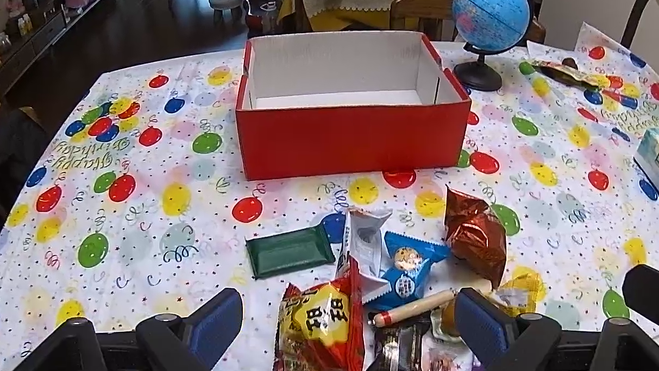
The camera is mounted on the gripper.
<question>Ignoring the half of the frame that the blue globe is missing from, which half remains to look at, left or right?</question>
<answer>Right.</answer>
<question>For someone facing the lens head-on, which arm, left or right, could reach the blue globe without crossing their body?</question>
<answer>Left.</answer>
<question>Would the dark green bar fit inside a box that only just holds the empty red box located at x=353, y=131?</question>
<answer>Yes.</answer>
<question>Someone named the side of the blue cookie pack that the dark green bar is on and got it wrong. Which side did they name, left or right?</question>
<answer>Right.</answer>
